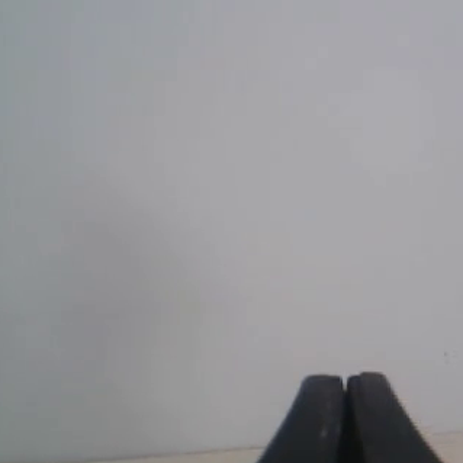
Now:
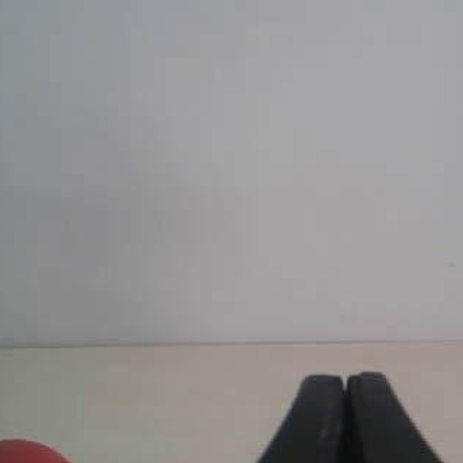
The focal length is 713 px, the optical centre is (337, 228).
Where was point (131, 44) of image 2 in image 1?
[123, 158]
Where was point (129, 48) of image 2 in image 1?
[122, 163]
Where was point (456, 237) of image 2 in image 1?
[451, 326]
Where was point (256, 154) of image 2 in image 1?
[248, 256]
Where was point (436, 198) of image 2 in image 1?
[428, 288]
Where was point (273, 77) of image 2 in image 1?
[262, 181]
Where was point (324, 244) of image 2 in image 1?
[320, 341]
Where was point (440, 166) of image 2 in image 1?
[430, 257]
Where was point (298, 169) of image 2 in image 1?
[290, 268]
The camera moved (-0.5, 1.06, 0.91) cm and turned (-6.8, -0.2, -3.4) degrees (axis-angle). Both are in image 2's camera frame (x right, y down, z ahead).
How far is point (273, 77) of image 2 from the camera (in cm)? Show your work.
Match in image 1: (262, 181)
Lens distortion: small
Corrected for the turn = (262, 181) rotated by (6.8, 0.2, 3.4) degrees = (269, 91)
Shift in y = 91 - 77 = 14 px
Pixels from centre = 91 - 228 = -137 px
Depth = (focal length * move down - pixels from centre * move ahead) / shift = (713 * 1.06 - (-137) * 0.91) / 14 = (755.78 - (-124.67)) / 14 = 880.45 / 14 = 62.9 cm
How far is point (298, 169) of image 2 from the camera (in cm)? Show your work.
Match in image 1: (290, 268)
Lens distortion: small
Corrected for the turn = (290, 268) rotated by (6.8, 0.2, 3.4) degrees = (293, 181)
Shift in y = 181 - 169 = 12 px
Pixels from centre = 181 - 228 = -47 px
Depth = (focal length * move down - pixels from centre * move ahead) / shift = (713 * 1.06 - (-47) * 0.91) / 12 = (755.78 - (-42.77)) / 12 = 798.55 / 12 = 66.5 cm
